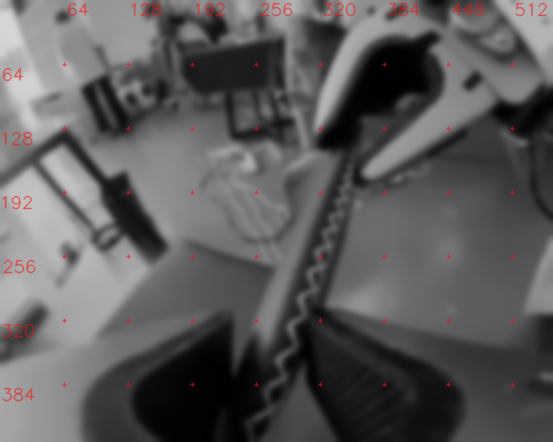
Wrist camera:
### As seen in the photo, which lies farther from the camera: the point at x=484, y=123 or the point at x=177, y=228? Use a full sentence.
As for the point at x=484, y=123 and the point at x=177, y=228, the farther away is the point at x=484, y=123.

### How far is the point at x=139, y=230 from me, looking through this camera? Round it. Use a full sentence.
The range from the camera to the point at x=139, y=230 is 1.3 m.

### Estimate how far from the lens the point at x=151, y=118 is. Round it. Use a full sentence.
In camera coordinates, the point at x=151, y=118 has a depth of 3.0 m.

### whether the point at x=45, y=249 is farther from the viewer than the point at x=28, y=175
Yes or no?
No

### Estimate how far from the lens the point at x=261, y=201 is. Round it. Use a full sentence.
Relative to the camera, the point at x=261, y=201 sits at a depth of 1.5 m.

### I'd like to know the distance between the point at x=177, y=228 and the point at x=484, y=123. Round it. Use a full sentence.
Going straight from the point at x=177, y=228 to the point at x=484, y=123 covers 2.5 m.

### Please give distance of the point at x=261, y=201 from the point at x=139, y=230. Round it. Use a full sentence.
The distance of the point at x=261, y=201 from the point at x=139, y=230 is about 0.7 m.

